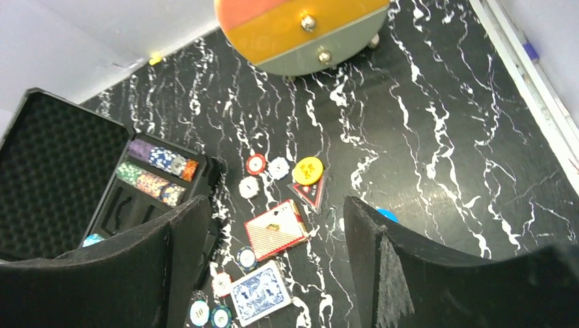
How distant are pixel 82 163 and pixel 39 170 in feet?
0.257

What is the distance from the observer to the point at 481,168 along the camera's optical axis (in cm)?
39.4

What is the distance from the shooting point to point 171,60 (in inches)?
28.04

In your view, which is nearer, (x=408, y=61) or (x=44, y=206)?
(x=408, y=61)

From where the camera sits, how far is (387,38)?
0.498 m

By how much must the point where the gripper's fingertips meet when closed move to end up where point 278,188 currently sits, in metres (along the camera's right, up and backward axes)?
(-0.011, -0.019, -0.358)

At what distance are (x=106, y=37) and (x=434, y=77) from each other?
0.707 m

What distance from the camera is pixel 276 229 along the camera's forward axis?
46.6 cm

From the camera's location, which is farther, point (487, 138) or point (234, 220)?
point (234, 220)

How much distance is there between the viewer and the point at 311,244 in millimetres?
459

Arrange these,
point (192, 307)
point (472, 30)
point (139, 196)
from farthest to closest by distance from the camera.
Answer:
point (139, 196) → point (192, 307) → point (472, 30)

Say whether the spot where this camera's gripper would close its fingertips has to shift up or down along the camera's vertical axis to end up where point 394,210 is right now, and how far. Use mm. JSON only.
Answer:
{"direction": "down", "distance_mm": 44}

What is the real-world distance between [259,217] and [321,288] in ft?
0.475

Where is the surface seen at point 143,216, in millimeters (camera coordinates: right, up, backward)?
(-273, -93, -546)

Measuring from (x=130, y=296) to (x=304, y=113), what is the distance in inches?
18.57

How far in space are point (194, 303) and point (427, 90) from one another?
0.521 m

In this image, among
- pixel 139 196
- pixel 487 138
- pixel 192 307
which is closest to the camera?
pixel 487 138

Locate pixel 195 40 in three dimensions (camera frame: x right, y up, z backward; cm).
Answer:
(-22.3, 29.8, -69.6)

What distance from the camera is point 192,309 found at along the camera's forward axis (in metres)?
0.509

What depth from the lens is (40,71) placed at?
73.7 centimetres

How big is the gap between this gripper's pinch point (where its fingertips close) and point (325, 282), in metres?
0.331

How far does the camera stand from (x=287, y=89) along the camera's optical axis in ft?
1.815

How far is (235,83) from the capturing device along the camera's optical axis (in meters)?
0.608

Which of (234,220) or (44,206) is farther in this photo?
(44,206)

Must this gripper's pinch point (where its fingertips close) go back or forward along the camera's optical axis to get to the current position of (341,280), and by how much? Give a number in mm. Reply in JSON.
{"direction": "forward", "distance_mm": 279}

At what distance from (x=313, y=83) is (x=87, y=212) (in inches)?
20.86

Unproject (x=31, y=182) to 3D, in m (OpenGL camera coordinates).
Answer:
(-0.519, -0.032, -0.587)
